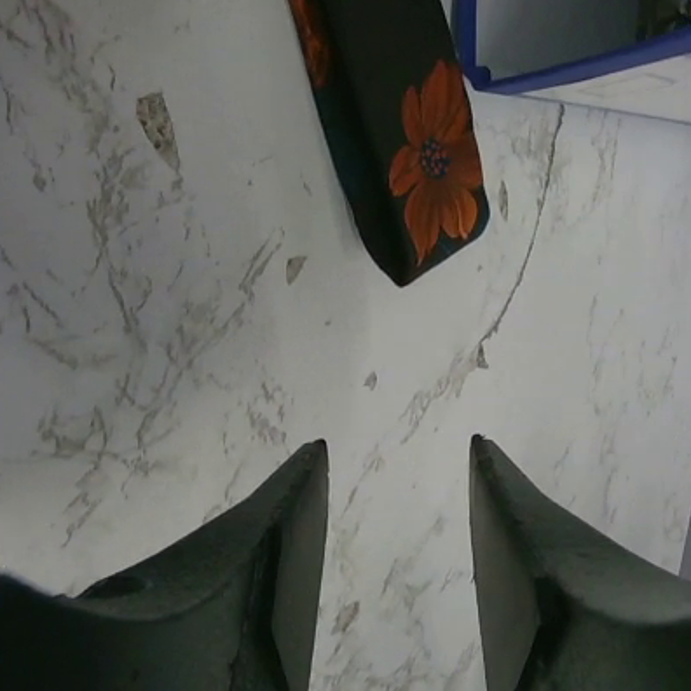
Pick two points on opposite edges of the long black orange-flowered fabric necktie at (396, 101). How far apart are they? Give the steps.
True size: about 3.6 cm
Edge pixels: (321, 123), (462, 84)
Size in the image = sqrt((462 - 321)^2 + (123 - 84)^2) = 146 px
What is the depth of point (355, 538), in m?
0.222
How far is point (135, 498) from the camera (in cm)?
15.8
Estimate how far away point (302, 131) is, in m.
0.167
